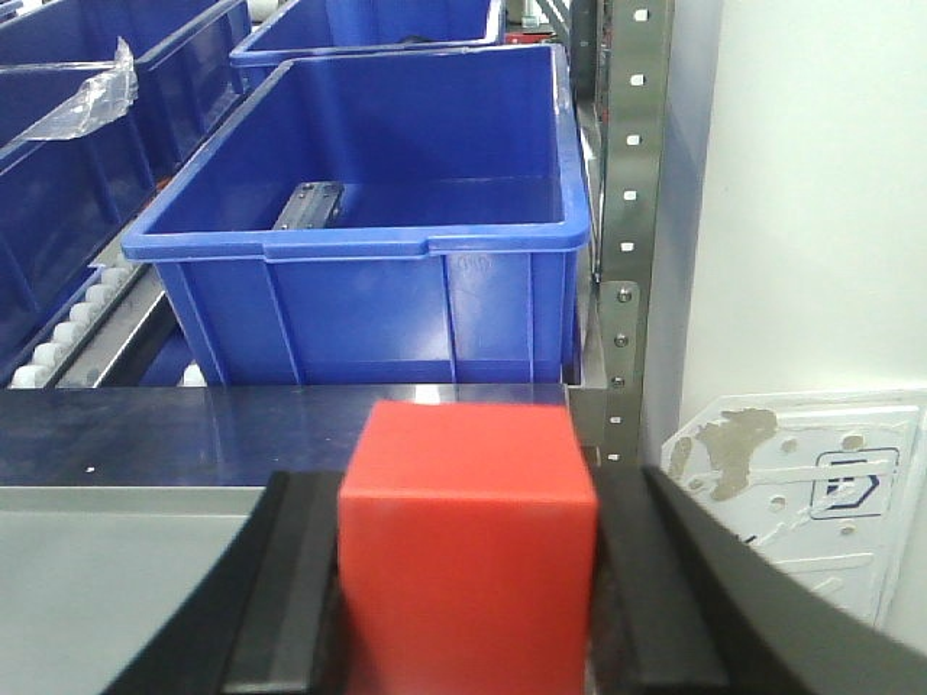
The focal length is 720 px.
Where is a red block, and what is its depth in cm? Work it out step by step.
Location: (464, 521)
Endpoints: (338, 548), (594, 548)
Apparent span = 594 − 338 = 256 px
Actual span ≈ 3.1 cm
Depth = focal length × actual span / apparent span = 720 × 3.1 / 256 = 8.7 cm
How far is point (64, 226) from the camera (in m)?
0.796
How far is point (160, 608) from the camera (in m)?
0.399
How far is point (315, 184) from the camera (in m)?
0.851
